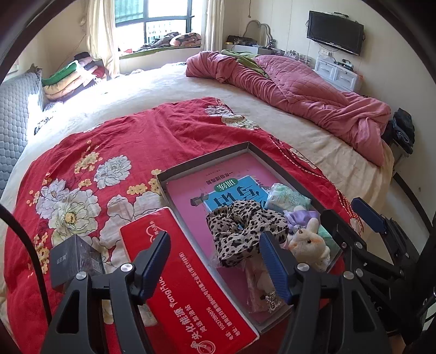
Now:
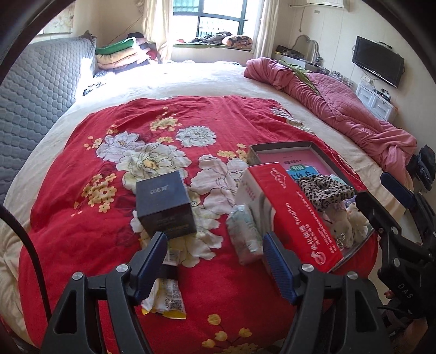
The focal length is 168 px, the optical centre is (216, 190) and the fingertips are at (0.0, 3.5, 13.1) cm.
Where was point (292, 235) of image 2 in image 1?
[164, 322]
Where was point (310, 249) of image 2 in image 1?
[191, 338]
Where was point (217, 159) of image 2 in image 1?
[124, 200]
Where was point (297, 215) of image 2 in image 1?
[173, 294]
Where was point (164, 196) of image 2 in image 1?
[64, 266]
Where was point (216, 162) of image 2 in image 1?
[122, 205]
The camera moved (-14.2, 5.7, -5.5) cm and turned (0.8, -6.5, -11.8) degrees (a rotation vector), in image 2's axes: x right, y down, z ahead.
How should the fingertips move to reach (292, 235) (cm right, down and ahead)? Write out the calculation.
Same point in image 1: (164, 322)
Lens distortion: too large to triangulate
Depth ≈ 16.8 cm
Right of the camera ≈ 8.5 cm
Down from the camera ≈ 5.0 cm
Offset = (right, down, depth) - fingertips = (8.5, 5.0, 16.8) - (0.0, 3.5, 13.1) = (8.5, 1.5, 3.7) cm
Between the fingers? no
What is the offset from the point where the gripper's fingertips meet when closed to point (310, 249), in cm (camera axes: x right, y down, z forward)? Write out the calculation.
Same point in image 1: (191, 338)
Lens distortion: too large to triangulate
Depth ≈ 15.7 cm
Right of the camera ≈ 10.5 cm
Down from the camera ≈ 6.6 cm
Offset = (right, down, depth) - fingertips = (10.5, 6.6, 15.7) - (0.0, 3.5, 13.1) = (10.5, 3.1, 2.6) cm
Between the fingers? no
